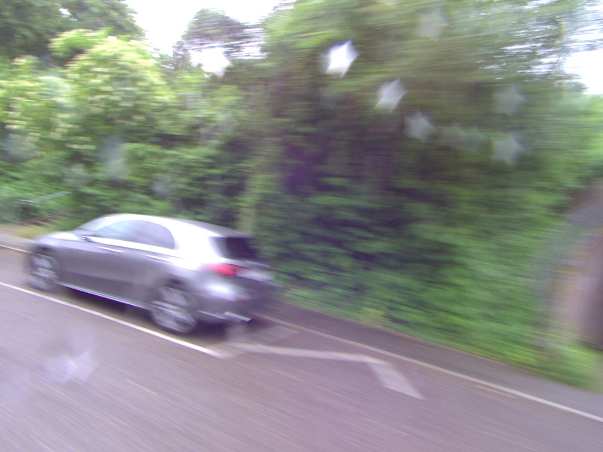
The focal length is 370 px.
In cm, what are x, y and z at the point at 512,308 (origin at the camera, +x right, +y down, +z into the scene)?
(424, 160, 755)

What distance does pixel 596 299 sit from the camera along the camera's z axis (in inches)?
493

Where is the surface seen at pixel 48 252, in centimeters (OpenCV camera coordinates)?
(-402, 41, 580)

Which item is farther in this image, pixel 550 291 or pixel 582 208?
pixel 582 208

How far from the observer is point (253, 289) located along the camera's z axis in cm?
510

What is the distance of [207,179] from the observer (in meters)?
9.76

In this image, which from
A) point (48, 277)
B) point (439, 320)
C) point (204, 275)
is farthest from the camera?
point (439, 320)

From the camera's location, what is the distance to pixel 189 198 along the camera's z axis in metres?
9.87

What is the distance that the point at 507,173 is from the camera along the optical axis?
7608 millimetres

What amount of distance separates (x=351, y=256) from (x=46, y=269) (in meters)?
6.41

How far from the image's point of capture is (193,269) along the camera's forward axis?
15.4ft

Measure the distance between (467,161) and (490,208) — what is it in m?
1.36

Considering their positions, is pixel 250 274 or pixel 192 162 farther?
pixel 192 162

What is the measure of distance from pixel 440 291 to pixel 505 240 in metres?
2.67

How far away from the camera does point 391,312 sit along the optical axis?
7.21 m

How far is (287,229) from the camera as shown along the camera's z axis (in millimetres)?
8807

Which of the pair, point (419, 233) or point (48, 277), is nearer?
point (48, 277)

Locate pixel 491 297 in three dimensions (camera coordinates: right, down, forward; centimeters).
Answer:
(350, 127, 692)

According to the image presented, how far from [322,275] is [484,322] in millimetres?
3278

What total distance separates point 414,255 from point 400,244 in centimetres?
41

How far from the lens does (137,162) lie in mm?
10574

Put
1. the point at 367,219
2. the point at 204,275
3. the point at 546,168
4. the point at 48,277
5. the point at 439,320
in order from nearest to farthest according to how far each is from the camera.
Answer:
1. the point at 204,275
2. the point at 48,277
3. the point at 439,320
4. the point at 367,219
5. the point at 546,168

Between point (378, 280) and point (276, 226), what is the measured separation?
109 inches
